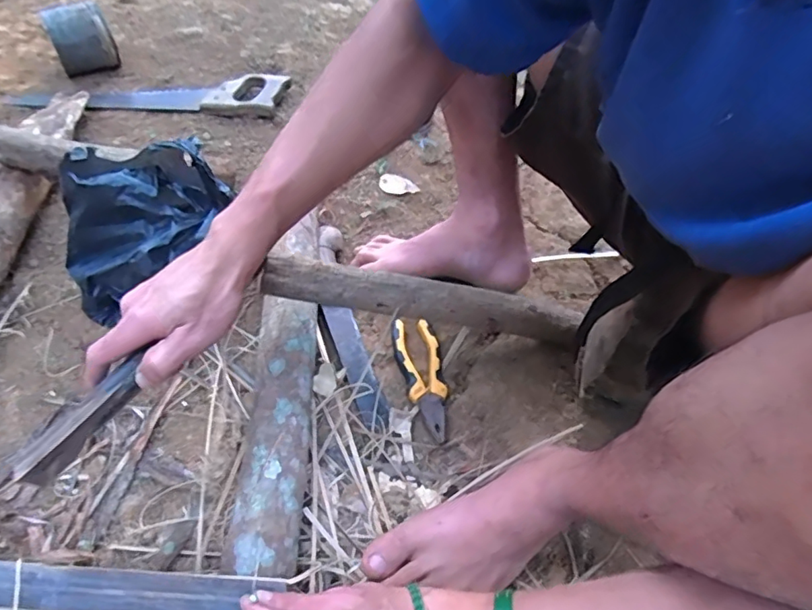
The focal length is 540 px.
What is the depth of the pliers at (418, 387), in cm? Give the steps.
Opposite edges: (417, 320), (441, 443)
True size parallel to the image plane ≈ 13.9 cm
Apparent size = sqrt((441 - 417)^2 + (443 - 320)^2) = 125 px
Depth = focal length * true size / apparent size = 540 * 13.9 / 125 = 60.0 cm
